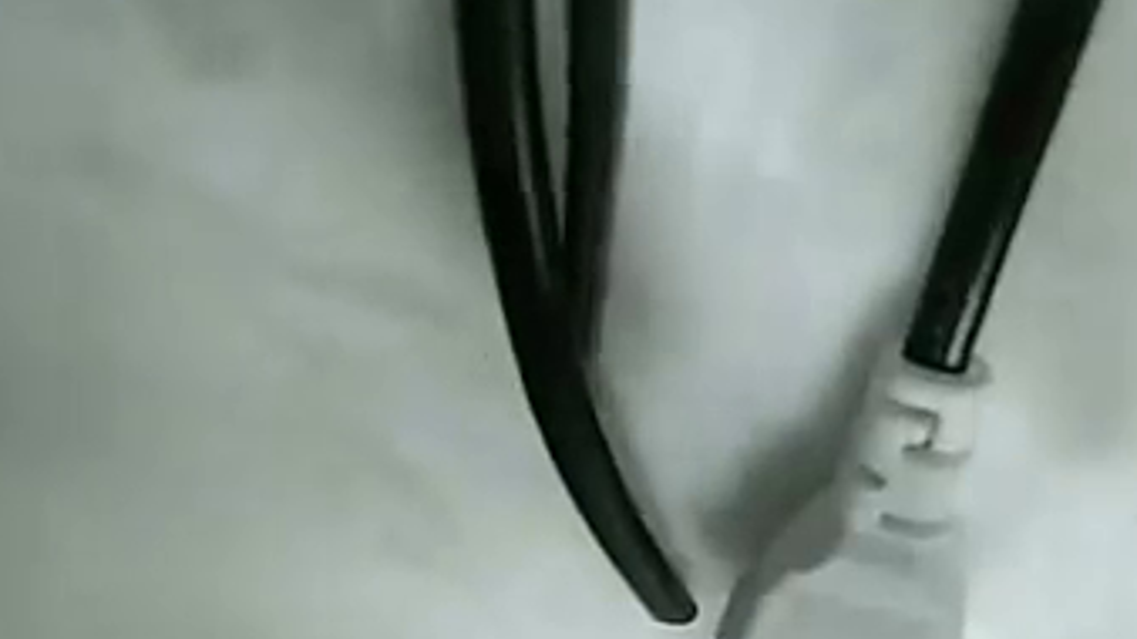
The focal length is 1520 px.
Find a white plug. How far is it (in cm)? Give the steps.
Position in the image: (846, 627)
Edge pixels: (757, 562), (964, 587)
Apparent size = √((964 - 757)² + (587 - 562)²) = 209 px
Actual size ≈ 1.9 cm
Depth = focal length · actual size / apparent size = 1520 · 1.9 / 209 = 13.8 cm
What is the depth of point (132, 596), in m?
0.166
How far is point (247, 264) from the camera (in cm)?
12.8
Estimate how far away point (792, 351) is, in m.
0.126
